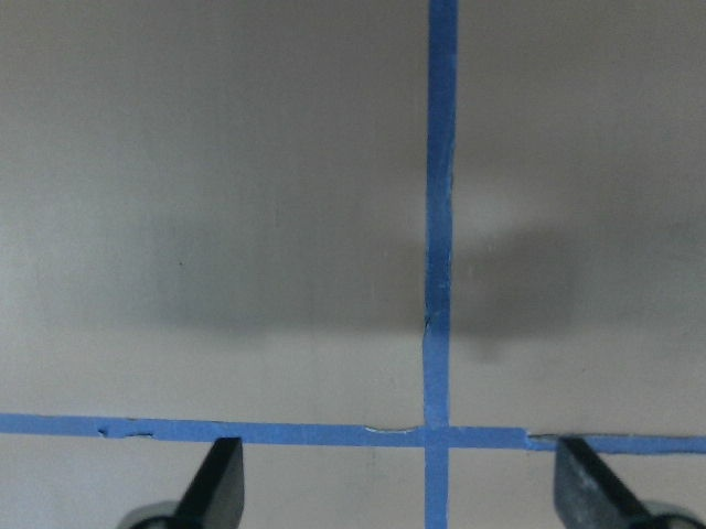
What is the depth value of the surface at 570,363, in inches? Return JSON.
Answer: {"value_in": 8.0}
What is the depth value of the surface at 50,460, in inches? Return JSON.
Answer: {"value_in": 9.1}
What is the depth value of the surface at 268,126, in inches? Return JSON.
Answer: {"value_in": 7.5}
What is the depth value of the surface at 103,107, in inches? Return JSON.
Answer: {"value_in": 7.6}
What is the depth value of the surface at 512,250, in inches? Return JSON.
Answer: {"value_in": 7.7}
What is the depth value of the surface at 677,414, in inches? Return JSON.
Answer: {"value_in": 8.1}
